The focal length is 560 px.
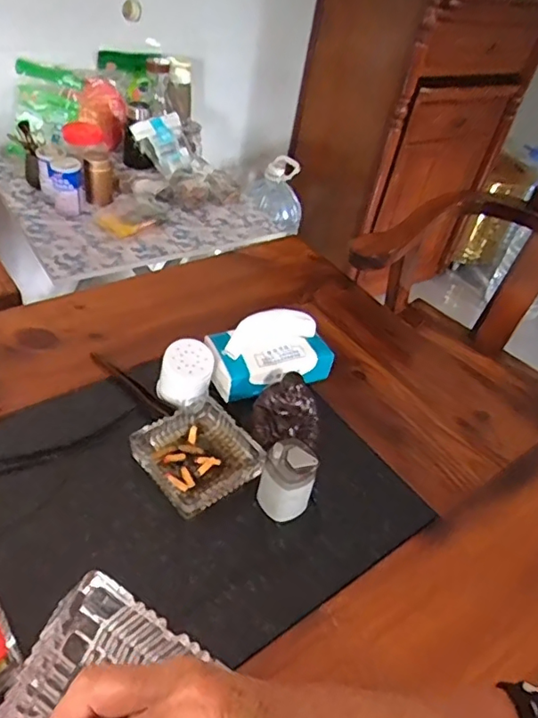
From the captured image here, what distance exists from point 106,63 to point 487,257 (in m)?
1.638

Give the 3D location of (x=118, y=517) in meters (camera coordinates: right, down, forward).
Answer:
(-0.168, 0.177, 0.631)

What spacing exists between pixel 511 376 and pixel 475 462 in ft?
2.366

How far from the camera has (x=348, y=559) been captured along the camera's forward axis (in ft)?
2.026

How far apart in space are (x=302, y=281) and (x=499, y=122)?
0.976m

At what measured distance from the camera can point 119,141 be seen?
63.37 inches

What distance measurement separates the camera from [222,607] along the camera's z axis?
56.6 centimetres

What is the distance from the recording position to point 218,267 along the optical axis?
3.024 ft

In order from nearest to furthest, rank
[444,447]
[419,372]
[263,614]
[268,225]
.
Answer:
[263,614]
[444,447]
[419,372]
[268,225]

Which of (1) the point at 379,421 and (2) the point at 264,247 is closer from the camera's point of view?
(1) the point at 379,421

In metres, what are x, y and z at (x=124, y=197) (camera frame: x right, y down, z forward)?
(-0.363, -0.406, 1.412)

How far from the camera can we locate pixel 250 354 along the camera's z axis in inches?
29.13

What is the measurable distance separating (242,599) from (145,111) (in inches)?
49.38

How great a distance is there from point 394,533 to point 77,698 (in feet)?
1.503

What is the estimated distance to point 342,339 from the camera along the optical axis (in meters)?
0.881

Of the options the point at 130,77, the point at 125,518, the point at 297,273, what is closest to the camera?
the point at 125,518

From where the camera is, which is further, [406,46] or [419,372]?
[406,46]

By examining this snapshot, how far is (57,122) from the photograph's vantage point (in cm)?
143.3

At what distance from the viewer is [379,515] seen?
2.173 ft

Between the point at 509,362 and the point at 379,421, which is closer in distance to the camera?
the point at 379,421

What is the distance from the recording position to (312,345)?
2.551 feet

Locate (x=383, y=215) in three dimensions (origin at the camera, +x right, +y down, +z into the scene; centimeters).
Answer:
(39.5, -49.7, 193.9)

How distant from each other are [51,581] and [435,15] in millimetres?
1498
